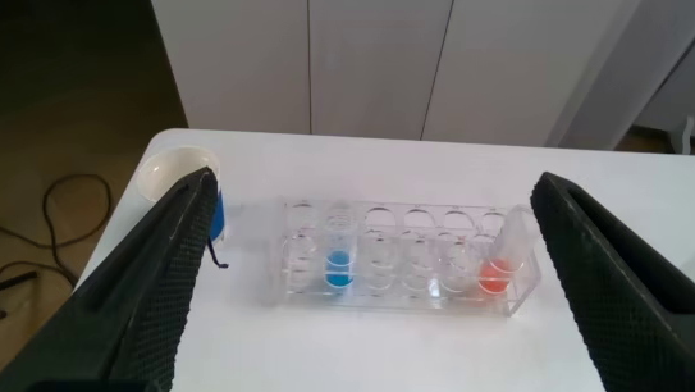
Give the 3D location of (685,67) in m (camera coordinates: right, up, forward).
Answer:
(1.170, 0.445, 1.458)

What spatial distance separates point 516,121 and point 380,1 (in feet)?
1.67

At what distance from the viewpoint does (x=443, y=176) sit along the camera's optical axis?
0.52 m

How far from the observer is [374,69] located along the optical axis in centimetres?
126.8

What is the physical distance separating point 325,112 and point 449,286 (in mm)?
1083

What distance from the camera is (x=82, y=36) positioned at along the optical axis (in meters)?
2.07

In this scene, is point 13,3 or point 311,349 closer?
point 311,349

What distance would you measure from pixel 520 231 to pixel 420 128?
1135 millimetres

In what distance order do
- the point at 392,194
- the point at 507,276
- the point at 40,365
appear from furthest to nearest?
1. the point at 392,194
2. the point at 507,276
3. the point at 40,365

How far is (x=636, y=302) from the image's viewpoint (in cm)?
7.7

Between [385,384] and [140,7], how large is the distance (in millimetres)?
2565

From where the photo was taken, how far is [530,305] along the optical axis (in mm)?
412

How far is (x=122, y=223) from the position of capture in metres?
0.45

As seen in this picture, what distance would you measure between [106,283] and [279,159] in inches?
17.97

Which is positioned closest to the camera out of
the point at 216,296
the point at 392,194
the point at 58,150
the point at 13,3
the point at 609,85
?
the point at 216,296

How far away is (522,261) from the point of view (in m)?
0.36

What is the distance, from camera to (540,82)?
3.584 ft

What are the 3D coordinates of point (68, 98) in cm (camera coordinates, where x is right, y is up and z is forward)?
(-123.0, 43.2, 177.4)

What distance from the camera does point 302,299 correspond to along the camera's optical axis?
404 millimetres

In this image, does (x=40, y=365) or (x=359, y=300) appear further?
(x=359, y=300)

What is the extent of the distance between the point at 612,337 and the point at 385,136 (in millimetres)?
1420

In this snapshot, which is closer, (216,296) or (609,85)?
(216,296)

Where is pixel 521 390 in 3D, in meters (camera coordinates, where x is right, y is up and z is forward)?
(0.150, -0.168, 0.359)
